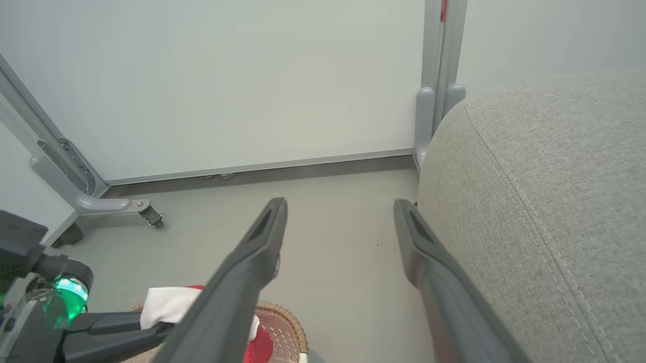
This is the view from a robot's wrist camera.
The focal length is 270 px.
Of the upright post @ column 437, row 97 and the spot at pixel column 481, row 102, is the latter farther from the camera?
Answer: No
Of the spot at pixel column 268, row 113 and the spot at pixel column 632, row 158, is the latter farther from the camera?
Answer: No
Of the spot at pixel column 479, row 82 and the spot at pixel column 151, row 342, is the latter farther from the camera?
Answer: No
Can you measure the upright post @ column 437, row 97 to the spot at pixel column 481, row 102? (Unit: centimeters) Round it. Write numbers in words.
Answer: Thirty-two centimetres
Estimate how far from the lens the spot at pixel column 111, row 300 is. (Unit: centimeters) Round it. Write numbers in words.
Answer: Fifty-eight centimetres
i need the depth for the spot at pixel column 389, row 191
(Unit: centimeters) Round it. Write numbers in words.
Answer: Sixty-nine centimetres
